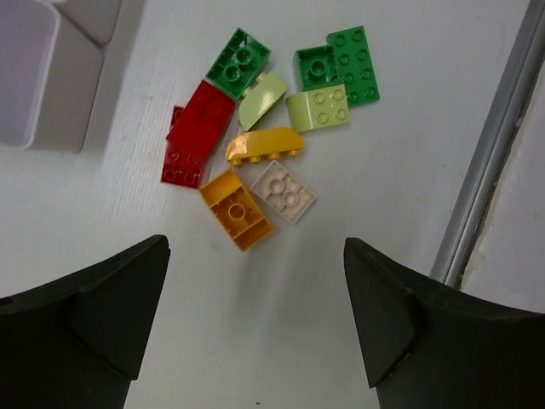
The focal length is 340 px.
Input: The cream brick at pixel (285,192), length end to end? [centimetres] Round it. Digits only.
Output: 5
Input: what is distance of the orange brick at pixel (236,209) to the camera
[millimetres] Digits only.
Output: 259
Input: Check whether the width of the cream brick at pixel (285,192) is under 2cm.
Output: No
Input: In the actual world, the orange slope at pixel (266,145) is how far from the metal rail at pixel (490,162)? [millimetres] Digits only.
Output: 215
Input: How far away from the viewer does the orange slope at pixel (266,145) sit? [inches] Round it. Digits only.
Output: 10
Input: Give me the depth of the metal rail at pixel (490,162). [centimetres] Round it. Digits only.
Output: 31
